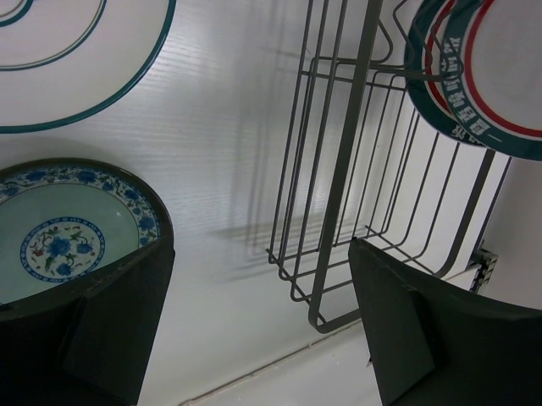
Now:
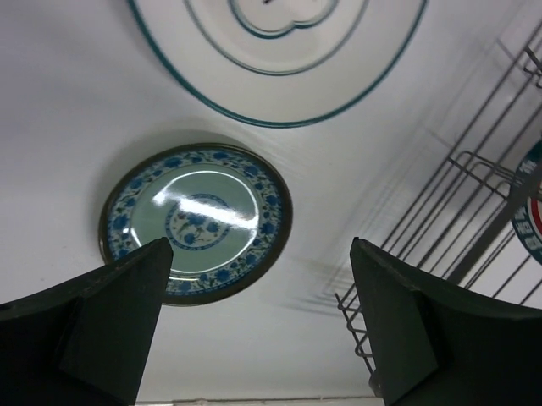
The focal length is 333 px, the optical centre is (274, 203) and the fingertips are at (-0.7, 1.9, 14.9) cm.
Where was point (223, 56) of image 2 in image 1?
out of view
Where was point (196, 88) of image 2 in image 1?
out of view
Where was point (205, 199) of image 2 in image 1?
[54, 224]
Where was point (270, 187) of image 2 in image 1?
[120, 183]
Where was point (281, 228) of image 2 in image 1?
[159, 217]
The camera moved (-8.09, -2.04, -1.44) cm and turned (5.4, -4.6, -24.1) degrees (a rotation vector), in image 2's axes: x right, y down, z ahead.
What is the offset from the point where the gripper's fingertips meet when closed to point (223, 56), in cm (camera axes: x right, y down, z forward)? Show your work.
Match in image 1: out of view, so can't triangulate
Depth by eye ≈ 21.5 cm
Right of the camera = (x − centre x) × depth ÷ focal length = (223 − 274) × 21.5 ÷ 333 = -3.3 cm
Down from the camera = (y − centre y) × depth ÷ focal length = (56 − 203) × 21.5 ÷ 333 = -9.5 cm
From the fingertips = (right, down, depth) − fingertips = (-3.3, -9.5, 21.5) − (-0.7, 1.9, 14.9) = (-2.6, -11.4, 6.6) cm
Is that point where the fingertips would close? no
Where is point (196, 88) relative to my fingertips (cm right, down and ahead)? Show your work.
Match in image 1: out of view, so can't triangulate
Depth by eye ≈ 20.3 cm
Right of the camera = (x − centre x) × depth ÷ focal length = (196 − 274) × 20.3 ÷ 333 = -4.8 cm
Down from the camera = (y − centre y) × depth ÷ focal length = (88 − 203) × 20.3 ÷ 333 = -7.0 cm
From the fingertips = (right, down, depth) − fingertips = (-4.8, -7.0, 20.3) − (-0.7, 1.9, 14.9) = (-4.1, -8.9, 5.4) cm
Is that point where the fingertips would close? no
